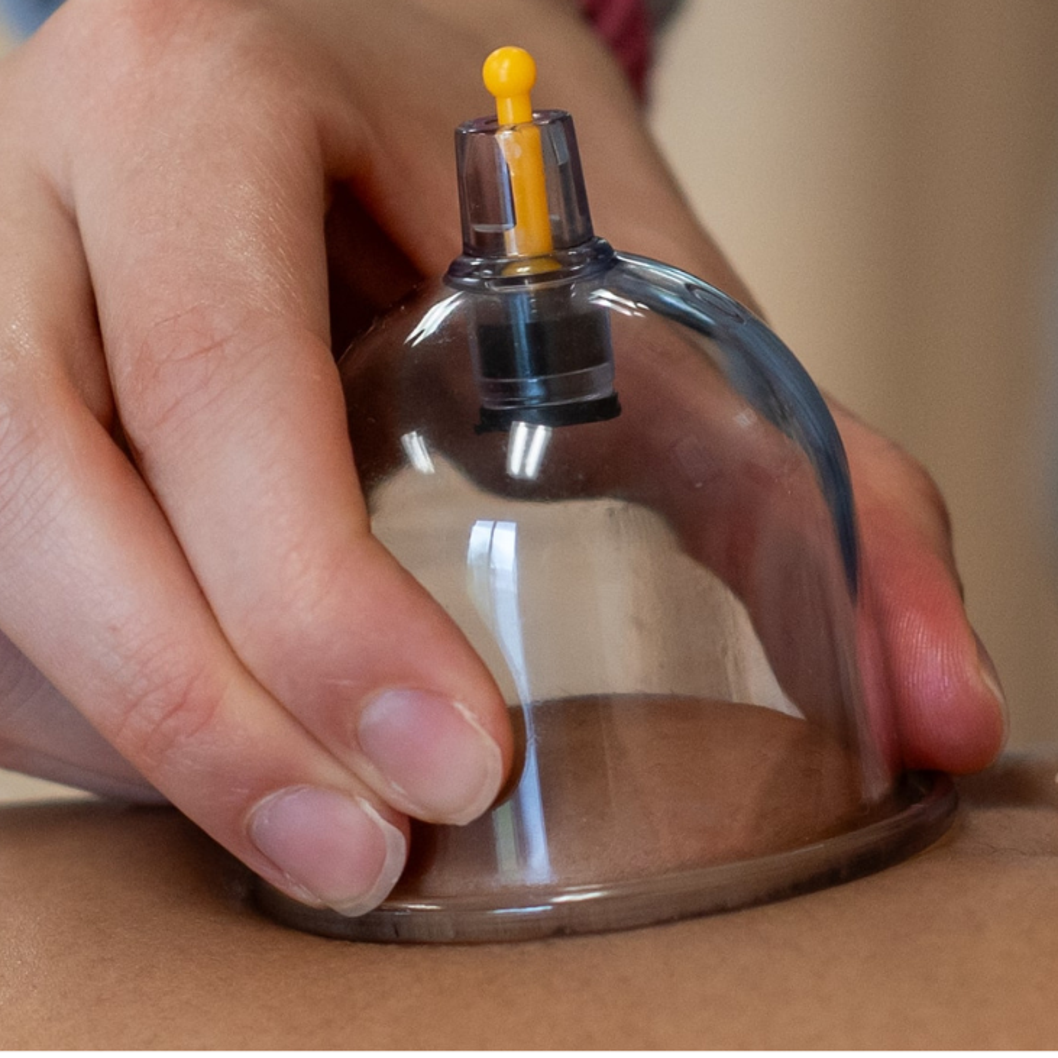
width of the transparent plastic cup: 2.3in.
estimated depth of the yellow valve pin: 8.7in.
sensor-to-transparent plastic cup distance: 8.5in.
